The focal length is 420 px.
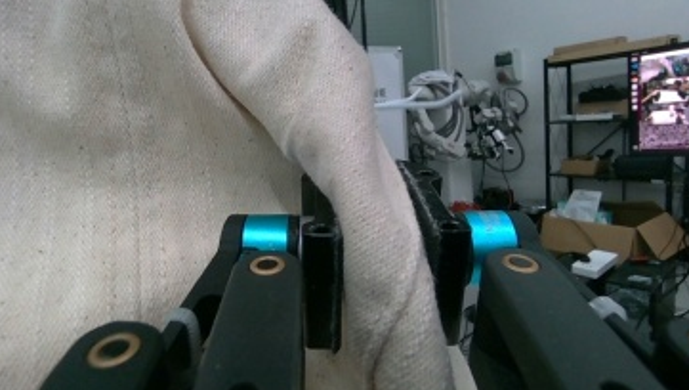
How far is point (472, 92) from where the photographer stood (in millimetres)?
3243

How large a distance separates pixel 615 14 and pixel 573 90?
54.4cm

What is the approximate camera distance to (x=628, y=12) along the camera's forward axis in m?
2.677

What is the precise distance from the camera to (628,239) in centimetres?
224.2

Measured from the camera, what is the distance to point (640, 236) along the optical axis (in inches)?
88.74

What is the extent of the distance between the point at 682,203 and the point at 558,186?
854 millimetres

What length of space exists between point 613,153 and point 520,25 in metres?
1.178

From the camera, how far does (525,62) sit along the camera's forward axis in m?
3.245

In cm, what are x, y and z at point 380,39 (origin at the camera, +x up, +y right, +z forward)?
(126.7, 29.1, 335.2)

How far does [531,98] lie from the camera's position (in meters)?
3.257

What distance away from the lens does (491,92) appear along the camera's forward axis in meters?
3.402

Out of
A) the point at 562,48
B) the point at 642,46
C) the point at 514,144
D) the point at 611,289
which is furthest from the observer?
the point at 514,144

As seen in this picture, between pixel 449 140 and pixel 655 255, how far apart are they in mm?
1346

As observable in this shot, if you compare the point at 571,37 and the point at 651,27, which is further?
the point at 571,37

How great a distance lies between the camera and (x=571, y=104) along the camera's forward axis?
3092 millimetres

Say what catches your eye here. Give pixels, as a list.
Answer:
- hat (111, 146)

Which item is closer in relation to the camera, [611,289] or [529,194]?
[611,289]

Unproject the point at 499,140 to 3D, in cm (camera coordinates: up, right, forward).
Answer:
(39.4, 110.8, 302.7)
